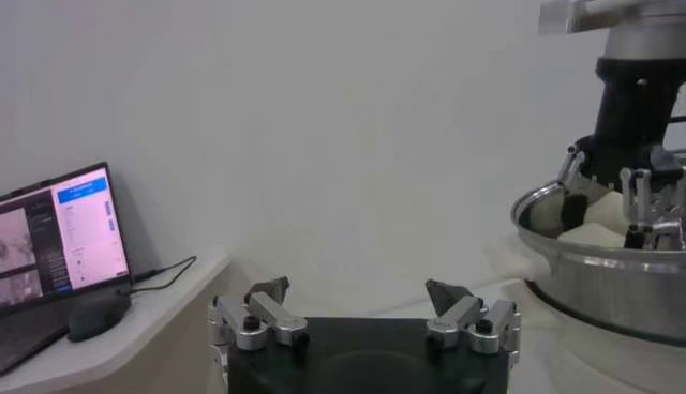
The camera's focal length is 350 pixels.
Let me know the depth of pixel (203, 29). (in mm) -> 640mm
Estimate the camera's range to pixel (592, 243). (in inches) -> 13.5in
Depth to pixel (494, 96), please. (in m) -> 0.620m
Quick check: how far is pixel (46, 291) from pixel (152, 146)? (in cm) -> 37.0cm
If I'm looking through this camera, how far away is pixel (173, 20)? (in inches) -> 25.3in
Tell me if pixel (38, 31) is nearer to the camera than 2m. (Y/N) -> Y
